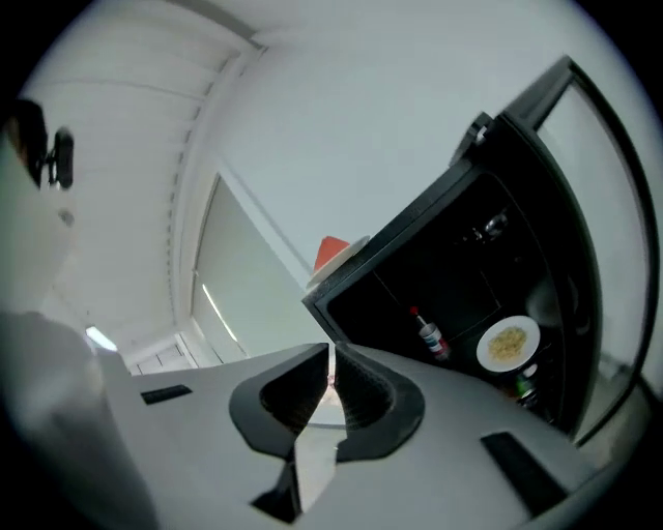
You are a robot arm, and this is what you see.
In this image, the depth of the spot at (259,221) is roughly 79.7 cm.
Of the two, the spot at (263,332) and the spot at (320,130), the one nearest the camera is the spot at (320,130).
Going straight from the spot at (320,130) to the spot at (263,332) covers 154.7 cm.
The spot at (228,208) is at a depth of 117.9 cm.
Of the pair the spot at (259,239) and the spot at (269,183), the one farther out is the spot at (259,239).
